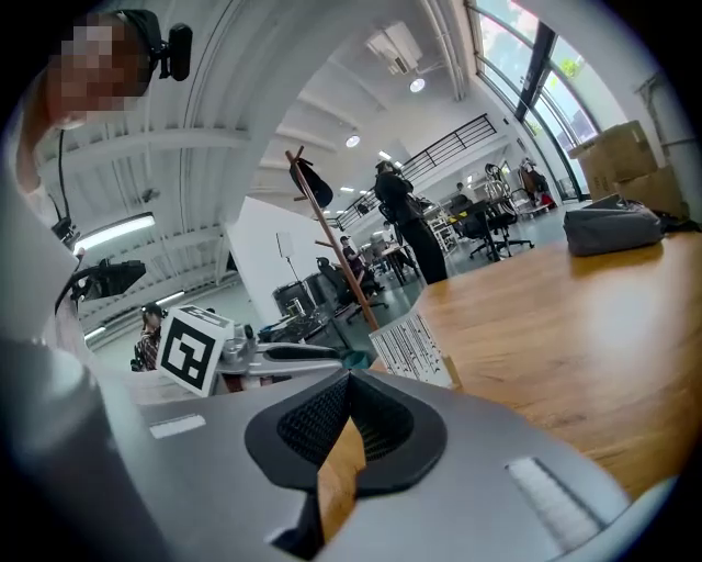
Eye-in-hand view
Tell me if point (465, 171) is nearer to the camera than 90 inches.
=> nope
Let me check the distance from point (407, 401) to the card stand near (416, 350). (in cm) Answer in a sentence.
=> The distance of point (407, 401) from the card stand near (416, 350) is about 19.2 centimeters.
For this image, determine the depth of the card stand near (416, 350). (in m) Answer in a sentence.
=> The camera is separated from the card stand near (416, 350) by 0.232 meters.
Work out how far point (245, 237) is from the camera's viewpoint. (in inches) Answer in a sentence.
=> The distance between the lens and point (245, 237) is 99.2 inches.
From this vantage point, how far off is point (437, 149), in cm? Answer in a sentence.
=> From the viewpoint of this photo, point (437, 149) is 440.7 centimeters away.
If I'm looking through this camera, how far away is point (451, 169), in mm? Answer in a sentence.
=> In this image, the depth of point (451, 169) is roughly 4334 millimeters.
